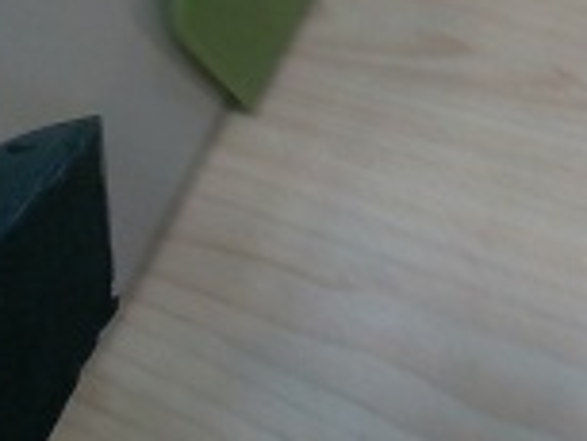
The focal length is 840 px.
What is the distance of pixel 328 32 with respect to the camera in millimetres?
276

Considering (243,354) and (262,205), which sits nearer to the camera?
(243,354)

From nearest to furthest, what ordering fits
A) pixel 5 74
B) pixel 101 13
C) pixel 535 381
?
pixel 5 74 < pixel 101 13 < pixel 535 381

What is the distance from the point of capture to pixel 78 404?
21.4 centimetres

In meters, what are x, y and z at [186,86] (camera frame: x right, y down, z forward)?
(-0.028, -0.036, 0.220)

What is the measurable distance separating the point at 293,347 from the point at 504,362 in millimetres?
53

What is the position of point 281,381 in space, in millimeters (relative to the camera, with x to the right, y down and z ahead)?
(-2, 40, 214)

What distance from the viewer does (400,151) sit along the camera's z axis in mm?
248

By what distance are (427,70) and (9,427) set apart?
0.211m

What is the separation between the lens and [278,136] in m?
0.254

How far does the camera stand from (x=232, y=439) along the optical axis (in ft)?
0.679

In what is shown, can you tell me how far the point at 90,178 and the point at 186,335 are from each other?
13.4 cm

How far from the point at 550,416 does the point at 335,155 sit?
9.4 centimetres

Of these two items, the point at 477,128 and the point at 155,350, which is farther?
the point at 477,128

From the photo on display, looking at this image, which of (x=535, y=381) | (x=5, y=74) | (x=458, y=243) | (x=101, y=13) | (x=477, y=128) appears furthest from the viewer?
(x=477, y=128)

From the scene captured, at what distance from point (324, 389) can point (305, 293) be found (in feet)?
0.088

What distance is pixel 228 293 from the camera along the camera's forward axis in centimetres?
22.8

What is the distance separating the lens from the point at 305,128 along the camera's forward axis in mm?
255

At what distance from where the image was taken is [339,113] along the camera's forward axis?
0.843ft

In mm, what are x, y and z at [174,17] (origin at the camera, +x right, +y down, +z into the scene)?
(-27, -46, 188)

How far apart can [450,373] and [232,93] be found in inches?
3.85

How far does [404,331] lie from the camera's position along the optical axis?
21.9 cm

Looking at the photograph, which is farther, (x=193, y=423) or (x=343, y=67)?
(x=343, y=67)
